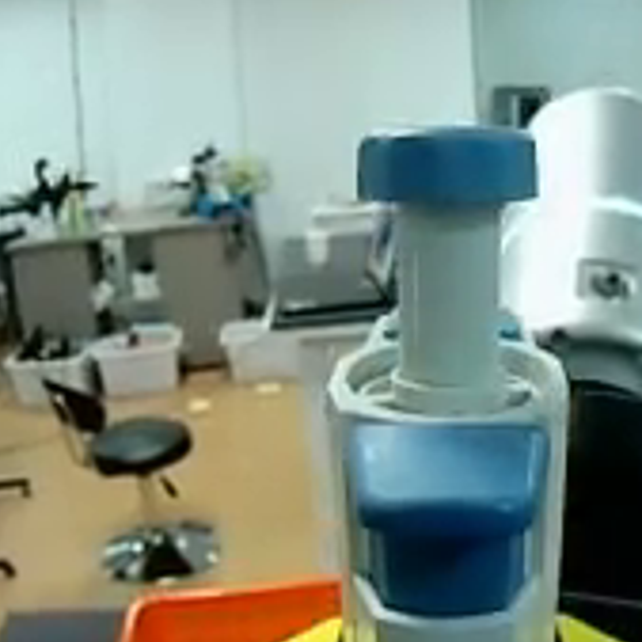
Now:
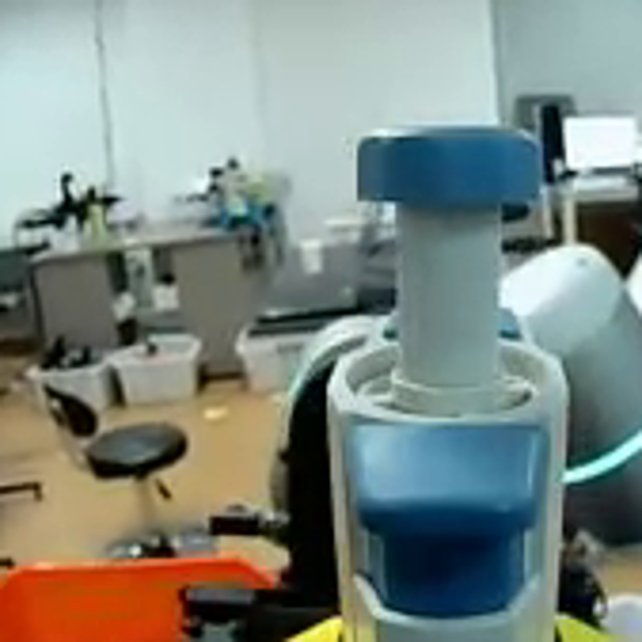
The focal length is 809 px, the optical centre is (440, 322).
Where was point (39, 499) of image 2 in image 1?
[28, 496]
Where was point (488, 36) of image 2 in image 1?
[466, 26]
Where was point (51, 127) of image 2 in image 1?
[21, 111]
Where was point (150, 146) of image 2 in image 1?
[123, 132]
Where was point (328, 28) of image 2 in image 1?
[307, 15]
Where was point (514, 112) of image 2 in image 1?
[491, 103]
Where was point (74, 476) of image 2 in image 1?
[72, 473]
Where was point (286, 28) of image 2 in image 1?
[265, 14]
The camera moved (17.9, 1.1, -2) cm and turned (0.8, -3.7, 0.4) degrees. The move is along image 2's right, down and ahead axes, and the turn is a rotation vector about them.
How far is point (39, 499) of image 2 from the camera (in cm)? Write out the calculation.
Match in image 1: (28, 496)
Lens distortion: too large to triangulate
Depth by eye: about 269.0 cm
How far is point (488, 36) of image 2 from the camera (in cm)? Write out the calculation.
Match in image 1: (466, 26)
Lens distortion: too large to triangulate
Depth by eye: about 512.7 cm
